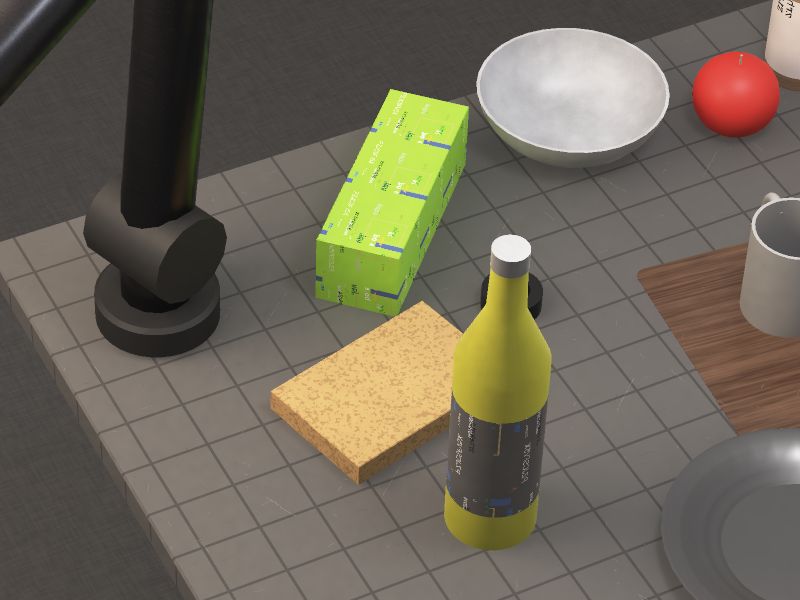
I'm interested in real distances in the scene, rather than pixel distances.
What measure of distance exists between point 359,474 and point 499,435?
0.581ft

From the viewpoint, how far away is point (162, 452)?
245.3 cm

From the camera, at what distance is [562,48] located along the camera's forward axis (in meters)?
2.790

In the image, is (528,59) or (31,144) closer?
(528,59)

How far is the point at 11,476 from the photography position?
10.915 feet

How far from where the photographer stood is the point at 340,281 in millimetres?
2567

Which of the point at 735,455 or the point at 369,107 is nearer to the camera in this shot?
the point at 735,455

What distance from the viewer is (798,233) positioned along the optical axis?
101.90 inches

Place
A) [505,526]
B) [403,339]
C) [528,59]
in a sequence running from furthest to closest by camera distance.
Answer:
[528,59], [403,339], [505,526]

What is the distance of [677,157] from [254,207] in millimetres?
400

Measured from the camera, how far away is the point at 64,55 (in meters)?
3.861

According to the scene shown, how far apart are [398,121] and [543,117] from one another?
7.00 inches

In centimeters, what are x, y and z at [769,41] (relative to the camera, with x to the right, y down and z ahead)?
(35.2, -24.7, 280.5)

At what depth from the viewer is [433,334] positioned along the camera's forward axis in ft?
8.302

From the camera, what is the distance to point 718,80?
2716 mm

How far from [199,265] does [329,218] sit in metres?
0.135

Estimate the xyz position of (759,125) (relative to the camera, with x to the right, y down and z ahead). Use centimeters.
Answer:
(33.4, -16.2, 273.1)
